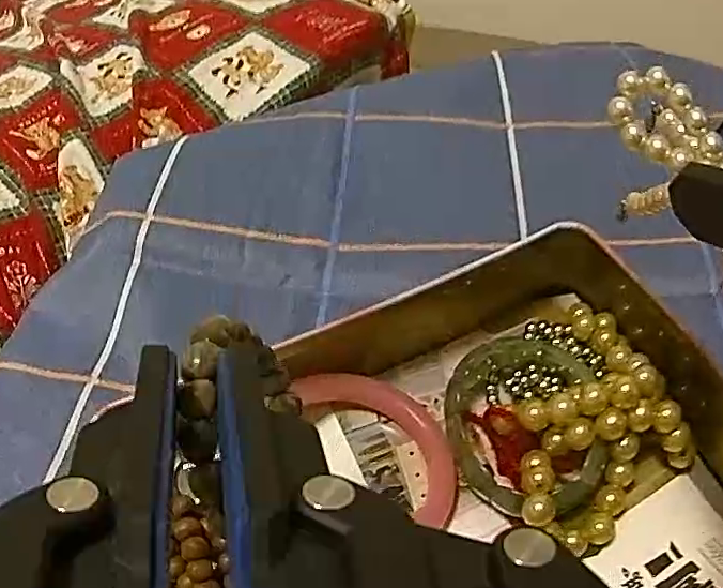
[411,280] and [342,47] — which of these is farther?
[342,47]

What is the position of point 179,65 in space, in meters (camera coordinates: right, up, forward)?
(-0.130, 0.166, 0.447)

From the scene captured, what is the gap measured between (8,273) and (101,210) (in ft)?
0.220

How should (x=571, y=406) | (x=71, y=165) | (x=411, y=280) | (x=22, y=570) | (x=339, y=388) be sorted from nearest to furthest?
1. (x=22, y=570)
2. (x=571, y=406)
3. (x=339, y=388)
4. (x=411, y=280)
5. (x=71, y=165)

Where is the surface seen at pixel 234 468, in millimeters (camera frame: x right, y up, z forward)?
(-17, -25, 90)

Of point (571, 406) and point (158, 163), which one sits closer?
point (571, 406)

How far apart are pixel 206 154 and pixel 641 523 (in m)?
0.274

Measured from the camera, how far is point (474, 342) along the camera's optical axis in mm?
272

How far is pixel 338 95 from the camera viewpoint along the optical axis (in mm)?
378

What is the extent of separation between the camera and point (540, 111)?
0.366 m

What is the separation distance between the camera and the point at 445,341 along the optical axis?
270mm

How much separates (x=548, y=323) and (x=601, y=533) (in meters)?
0.086

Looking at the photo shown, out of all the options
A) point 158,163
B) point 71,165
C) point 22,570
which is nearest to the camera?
point 22,570

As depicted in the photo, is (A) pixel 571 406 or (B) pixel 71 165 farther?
(B) pixel 71 165

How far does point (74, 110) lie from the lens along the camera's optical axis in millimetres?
392

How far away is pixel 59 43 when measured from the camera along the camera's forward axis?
470 mm

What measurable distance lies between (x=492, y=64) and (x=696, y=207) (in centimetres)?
29.3

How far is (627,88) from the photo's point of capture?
0.469 feet

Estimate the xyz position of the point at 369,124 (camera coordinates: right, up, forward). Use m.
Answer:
(0.006, 0.093, 0.359)

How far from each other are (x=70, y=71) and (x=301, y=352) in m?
0.322

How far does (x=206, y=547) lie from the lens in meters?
0.176

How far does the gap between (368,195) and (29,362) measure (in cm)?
18.3

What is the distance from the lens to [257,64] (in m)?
0.451
